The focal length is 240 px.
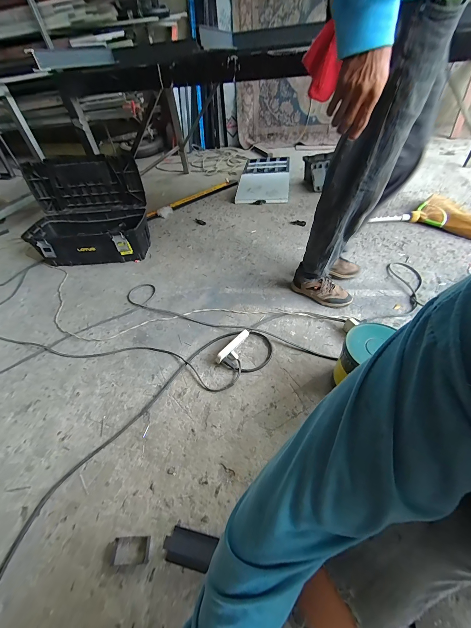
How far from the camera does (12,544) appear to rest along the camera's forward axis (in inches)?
22.56

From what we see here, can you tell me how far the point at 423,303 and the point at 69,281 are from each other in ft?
5.46

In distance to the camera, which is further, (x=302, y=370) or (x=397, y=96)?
(x=302, y=370)

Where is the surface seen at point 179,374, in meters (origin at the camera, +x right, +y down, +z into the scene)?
(-0.192, 0.209, 0.845)

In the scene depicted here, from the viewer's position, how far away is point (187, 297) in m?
1.12

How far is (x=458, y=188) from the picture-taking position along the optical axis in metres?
1.61

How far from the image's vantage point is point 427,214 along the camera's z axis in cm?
137.3

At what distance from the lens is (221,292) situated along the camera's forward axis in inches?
44.70

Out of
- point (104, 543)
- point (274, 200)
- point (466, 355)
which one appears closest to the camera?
point (466, 355)

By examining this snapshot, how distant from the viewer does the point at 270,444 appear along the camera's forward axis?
0.67m

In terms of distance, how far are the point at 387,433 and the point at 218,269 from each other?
1166 millimetres

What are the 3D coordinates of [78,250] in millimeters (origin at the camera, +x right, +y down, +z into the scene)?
(-821, -334, 1278)

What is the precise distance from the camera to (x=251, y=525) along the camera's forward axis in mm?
213

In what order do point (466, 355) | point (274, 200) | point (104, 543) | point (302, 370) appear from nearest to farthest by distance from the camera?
point (466, 355), point (104, 543), point (302, 370), point (274, 200)

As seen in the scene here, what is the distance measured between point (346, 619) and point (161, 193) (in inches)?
94.58

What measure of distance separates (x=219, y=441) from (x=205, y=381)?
0.638 feet

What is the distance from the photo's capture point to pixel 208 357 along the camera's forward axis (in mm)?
887

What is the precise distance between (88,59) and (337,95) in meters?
1.53

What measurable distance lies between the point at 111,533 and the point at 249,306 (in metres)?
0.81

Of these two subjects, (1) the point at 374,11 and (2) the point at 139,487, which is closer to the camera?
(1) the point at 374,11

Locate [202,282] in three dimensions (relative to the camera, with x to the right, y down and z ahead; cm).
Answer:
(-16.3, -15.6, 119.9)

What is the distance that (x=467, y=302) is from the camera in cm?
13.0
